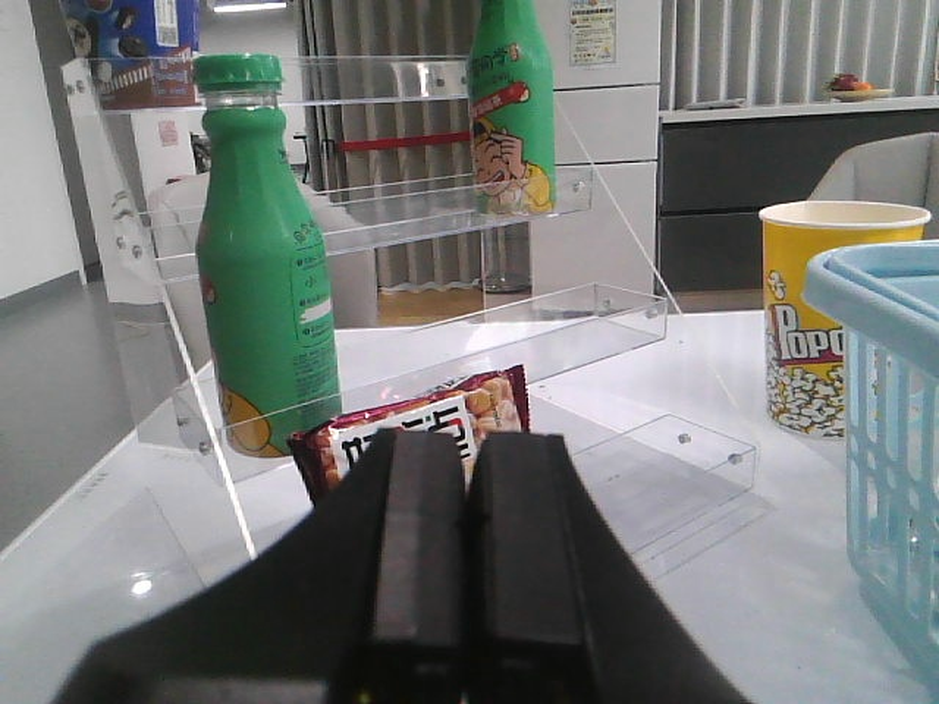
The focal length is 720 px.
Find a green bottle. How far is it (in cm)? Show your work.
Pixel: (258, 248)
Endpoints: (199, 262), (324, 244)
Span in pixels = √((324 - 199)² + (262 - 244)²) = 126 px
Real span ≈ 6.2 cm
Depth = focal length × real span / span in pixels = 720 × 6.2 / 126 = 35.4 cm
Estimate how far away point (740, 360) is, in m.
0.769
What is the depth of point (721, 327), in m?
0.878
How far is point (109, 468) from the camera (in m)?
0.615
